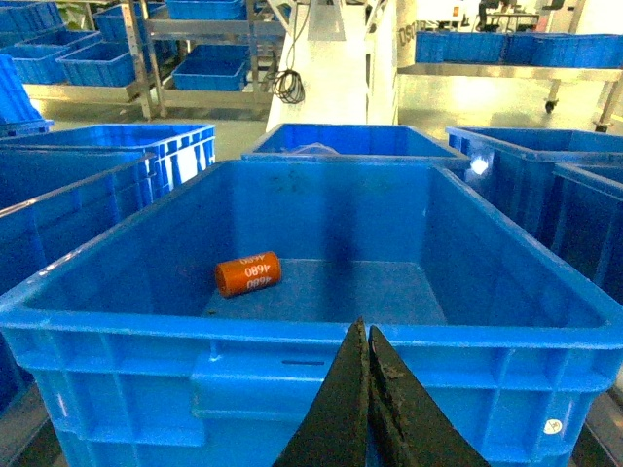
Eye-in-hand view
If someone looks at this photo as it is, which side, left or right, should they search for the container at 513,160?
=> Right.
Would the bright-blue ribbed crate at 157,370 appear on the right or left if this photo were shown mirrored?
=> Right.
